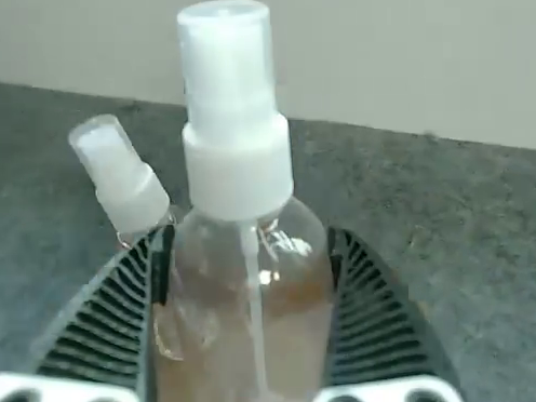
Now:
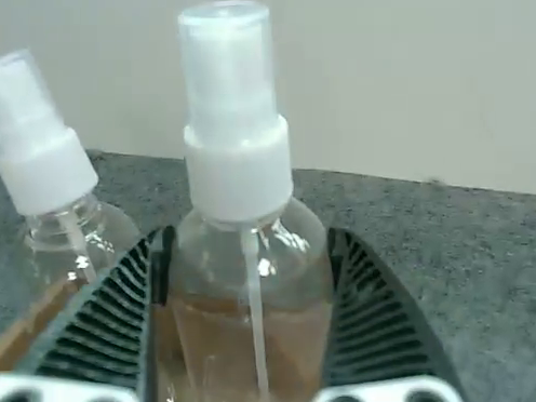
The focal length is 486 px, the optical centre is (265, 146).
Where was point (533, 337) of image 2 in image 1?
[495, 280]
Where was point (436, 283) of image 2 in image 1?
[423, 231]
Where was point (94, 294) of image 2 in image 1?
on the gripper
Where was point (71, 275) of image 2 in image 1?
hidden
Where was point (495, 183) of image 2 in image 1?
[484, 138]
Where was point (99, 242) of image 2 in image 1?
hidden
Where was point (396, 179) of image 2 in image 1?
[397, 133]
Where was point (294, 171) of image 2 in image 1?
[307, 123]
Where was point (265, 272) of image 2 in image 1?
moved
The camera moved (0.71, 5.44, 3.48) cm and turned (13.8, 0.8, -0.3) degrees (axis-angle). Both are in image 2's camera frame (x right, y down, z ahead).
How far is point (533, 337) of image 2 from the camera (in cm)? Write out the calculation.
Match in image 1: (495, 280)
Lens distortion: small
Without the rotation = (495, 280) rotated by (-13.8, -0.8, 0.3) degrees = (509, 418)
Shift in y = 418 − 337 = 81 px
Pixels from centre = 418 − 146 = 272 px
Depth = (focal length × move down − pixels from centre × move ahead) ÷ shift = (486 × 5.44 − 272 × 3.48) ÷ 81 = (2643.84 − 946.56) ÷ 81 = 1697.28 ÷ 81 = 21.0 cm
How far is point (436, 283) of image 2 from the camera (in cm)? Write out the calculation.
Match in image 1: (423, 231)
Lens distortion: small
Without the rotation = (423, 231) rotated by (-13.8, -0.8, 0.3) degrees = (426, 360)
Shift in y = 360 − 283 = 77 px
Pixels from centre = 360 − 146 = 214 px
Depth = (focal length × move down − pixels from centre × move ahead) ÷ shift = (486 × 5.44 − 214 × 3.48) ÷ 77 = (2643.84 − 744.72) ÷ 77 = 1899.12 ÷ 77 = 24.7 cm
